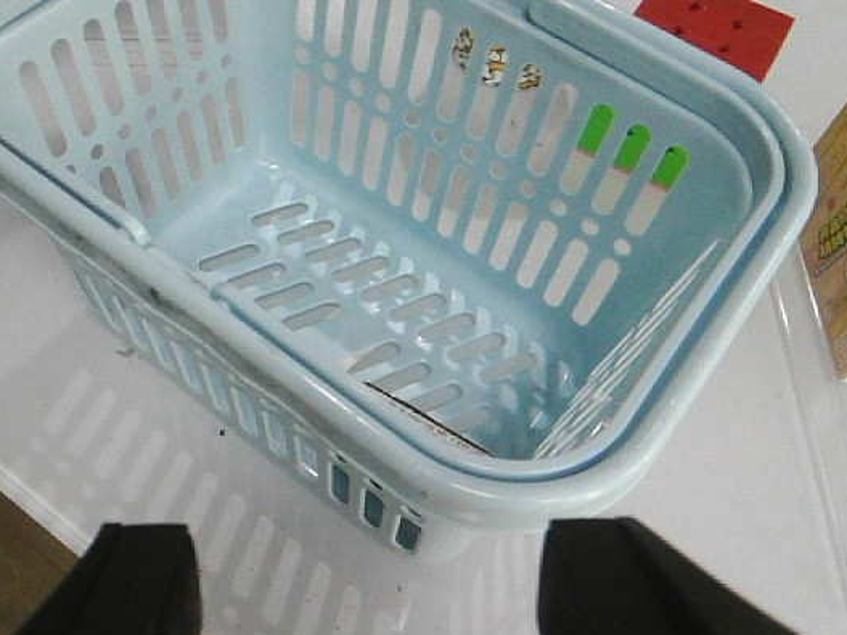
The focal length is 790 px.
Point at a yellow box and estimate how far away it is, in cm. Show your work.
Location: (836, 233)
Edges: (835, 118), (835, 367)
Apparent span = 367 - 118 = 249 px
Actual span: about 15.5 cm
Depth = focal length * actual span / apparent span = 790 * 15.5 / 249 = 49.2 cm
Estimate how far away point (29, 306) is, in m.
0.466
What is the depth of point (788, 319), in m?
0.495
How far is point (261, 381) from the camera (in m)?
0.254
